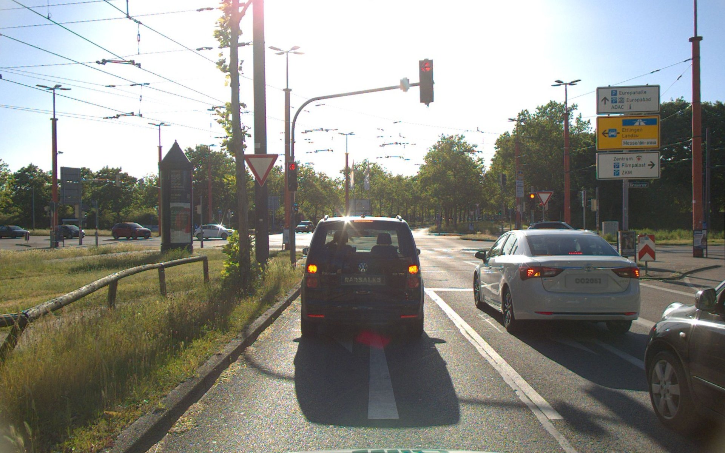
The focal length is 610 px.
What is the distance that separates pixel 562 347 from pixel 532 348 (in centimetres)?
40

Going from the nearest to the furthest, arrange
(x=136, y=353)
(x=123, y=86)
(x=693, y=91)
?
(x=136, y=353), (x=123, y=86), (x=693, y=91)

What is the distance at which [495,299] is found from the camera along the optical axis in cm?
1037

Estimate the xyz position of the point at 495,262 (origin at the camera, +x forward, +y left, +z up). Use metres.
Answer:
(10.26, -2.14, -0.63)

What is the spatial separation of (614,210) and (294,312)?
2724 inches

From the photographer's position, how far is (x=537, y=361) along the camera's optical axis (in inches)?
272

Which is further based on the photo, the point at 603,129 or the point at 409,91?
the point at 603,129

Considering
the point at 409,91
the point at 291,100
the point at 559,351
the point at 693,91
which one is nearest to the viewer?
the point at 559,351

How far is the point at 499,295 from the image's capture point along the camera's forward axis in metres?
9.94

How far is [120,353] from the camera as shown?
5942mm

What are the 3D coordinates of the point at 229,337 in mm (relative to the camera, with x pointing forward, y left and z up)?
(7492, 1704, -1345)

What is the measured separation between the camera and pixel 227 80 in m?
12.4

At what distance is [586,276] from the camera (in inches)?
321

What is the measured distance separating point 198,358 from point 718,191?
226 ft

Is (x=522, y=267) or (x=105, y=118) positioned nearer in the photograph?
(x=522, y=267)

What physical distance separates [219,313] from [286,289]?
3.91 m

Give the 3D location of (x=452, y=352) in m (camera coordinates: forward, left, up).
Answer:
(7.55, -1.04, -1.53)

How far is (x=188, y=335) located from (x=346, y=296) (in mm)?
2017

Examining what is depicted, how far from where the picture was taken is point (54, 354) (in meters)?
5.44

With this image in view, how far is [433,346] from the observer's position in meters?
7.81

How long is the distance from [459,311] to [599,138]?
559 inches

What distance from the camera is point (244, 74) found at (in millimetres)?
12328

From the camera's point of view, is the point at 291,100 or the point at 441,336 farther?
the point at 291,100
